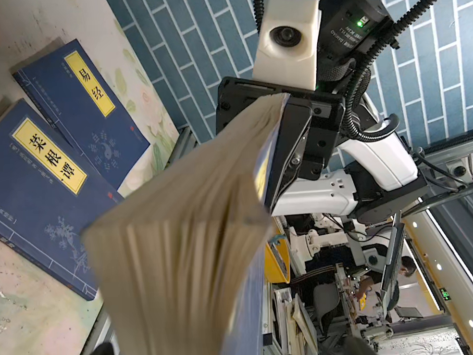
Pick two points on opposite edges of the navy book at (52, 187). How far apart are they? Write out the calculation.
Real span ≈ 12.9 cm
Opposite edges: (12, 247), (77, 153)
Apparent span = √((77 - 12)² + (247 - 153)²) = 114 px
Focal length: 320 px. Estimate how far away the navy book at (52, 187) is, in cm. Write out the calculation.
Depth = focal length × real span / apparent span = 320 × 12.9 / 114 = 36.2 cm
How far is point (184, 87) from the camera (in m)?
0.790
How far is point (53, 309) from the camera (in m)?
0.333
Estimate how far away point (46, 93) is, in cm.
40.2
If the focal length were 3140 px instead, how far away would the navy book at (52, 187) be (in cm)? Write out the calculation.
Depth = focal length × real span / apparent span = 3140 × 12.9 / 114 = 355.3 cm
